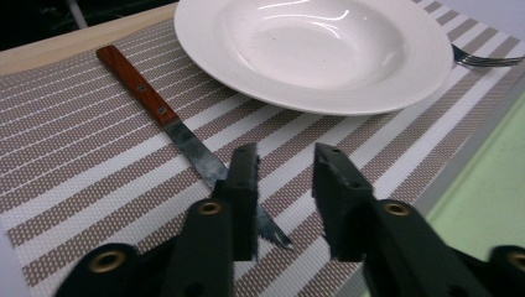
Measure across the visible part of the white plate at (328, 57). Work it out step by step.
Actual size ≈ 18.0 cm
Edge pixels: (191, 57), (451, 57)
Apparent size = 451 − 191 = 260 px
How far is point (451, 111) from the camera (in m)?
0.209
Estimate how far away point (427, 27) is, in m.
0.217
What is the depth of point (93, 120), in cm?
17.7
